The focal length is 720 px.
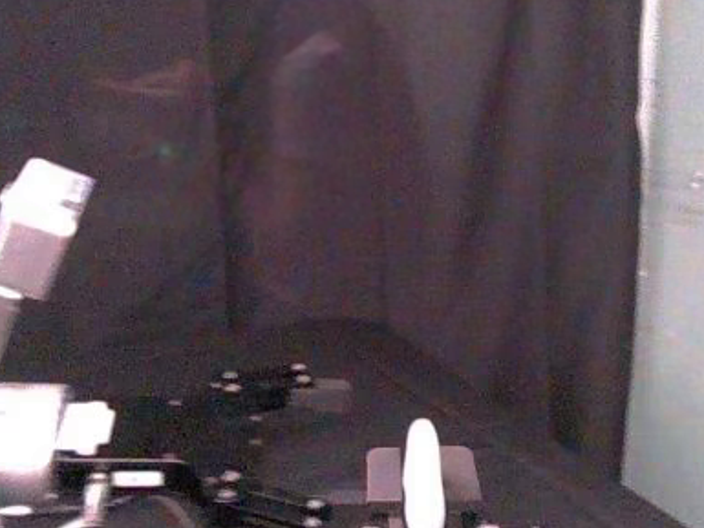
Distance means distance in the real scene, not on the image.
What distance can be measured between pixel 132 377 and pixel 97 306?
0.098 m

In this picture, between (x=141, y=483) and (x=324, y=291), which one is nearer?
(x=141, y=483)

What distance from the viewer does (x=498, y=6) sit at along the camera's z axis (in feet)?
2.548

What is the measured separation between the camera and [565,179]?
0.835m

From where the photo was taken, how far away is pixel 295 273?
0.842 metres

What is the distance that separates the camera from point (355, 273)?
861 millimetres

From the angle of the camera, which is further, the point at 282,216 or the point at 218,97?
the point at 282,216

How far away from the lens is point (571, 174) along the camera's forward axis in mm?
832

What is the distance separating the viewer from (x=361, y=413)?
0.663m

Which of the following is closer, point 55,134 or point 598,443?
point 55,134

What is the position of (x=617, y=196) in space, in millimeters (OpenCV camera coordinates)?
(308, -79, 823)

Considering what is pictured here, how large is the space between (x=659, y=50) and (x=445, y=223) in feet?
1.037

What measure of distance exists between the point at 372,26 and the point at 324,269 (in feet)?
0.928

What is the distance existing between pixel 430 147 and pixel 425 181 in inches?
1.62

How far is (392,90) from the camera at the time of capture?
79.4cm

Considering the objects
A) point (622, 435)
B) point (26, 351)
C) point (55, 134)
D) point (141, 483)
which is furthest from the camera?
point (622, 435)

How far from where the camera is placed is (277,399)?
420mm

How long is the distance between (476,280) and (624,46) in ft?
1.052

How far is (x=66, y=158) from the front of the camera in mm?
723

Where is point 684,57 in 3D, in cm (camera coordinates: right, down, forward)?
(37.0, -23.0, 77.1)

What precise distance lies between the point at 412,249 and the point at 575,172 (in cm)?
21.1

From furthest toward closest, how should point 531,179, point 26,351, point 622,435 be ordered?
1. point 622,435
2. point 531,179
3. point 26,351

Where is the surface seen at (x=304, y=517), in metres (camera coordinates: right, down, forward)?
(-0.022, 0.119, 0.352)
